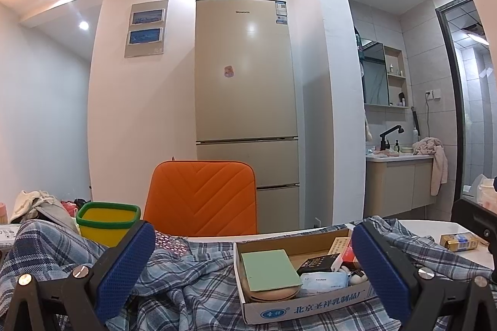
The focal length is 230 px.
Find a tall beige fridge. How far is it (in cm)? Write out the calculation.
Location: (245, 85)
Edge pixels: (196, 117), (295, 113)
Size in the image = √((295 - 196)² + (117 - 113)²) = 99 px
True size ≈ 50.9 cm
Distance = focal length · true size / size in the image = 230 · 50.9 / 99 = 118.3 cm
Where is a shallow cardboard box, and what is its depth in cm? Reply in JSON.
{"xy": [300, 248], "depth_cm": 42.5}
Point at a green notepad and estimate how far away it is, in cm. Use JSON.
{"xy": [268, 270], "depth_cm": 30.0}
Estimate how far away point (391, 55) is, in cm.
180.5
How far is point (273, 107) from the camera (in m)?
1.18
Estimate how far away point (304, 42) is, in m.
1.61
